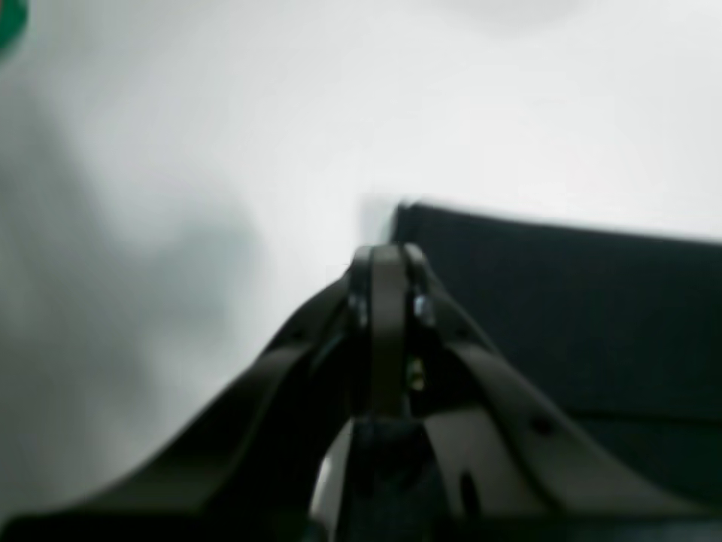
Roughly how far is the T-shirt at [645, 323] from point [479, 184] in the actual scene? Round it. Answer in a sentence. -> The distance from the T-shirt at [645, 323] to point [479, 184] is 0.10 meters.
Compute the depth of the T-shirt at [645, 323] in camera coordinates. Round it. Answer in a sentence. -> Relative to the camera, the T-shirt at [645, 323] sits at a depth of 0.18 meters.
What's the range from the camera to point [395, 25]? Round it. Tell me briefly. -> The camera is separated from point [395, 25] by 0.23 meters.
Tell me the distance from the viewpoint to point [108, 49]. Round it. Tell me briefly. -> The camera depth at point [108, 49] is 0.26 meters.
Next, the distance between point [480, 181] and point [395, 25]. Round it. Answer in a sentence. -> Measured point to point, point [480, 181] and point [395, 25] are 0.10 meters apart.
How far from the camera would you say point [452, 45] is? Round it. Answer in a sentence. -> From where the picture was taken, point [452, 45] is about 0.22 meters away.
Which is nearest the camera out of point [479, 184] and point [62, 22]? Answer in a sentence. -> In the depth comparison of point [479, 184] and point [62, 22], the closer one is point [479, 184].
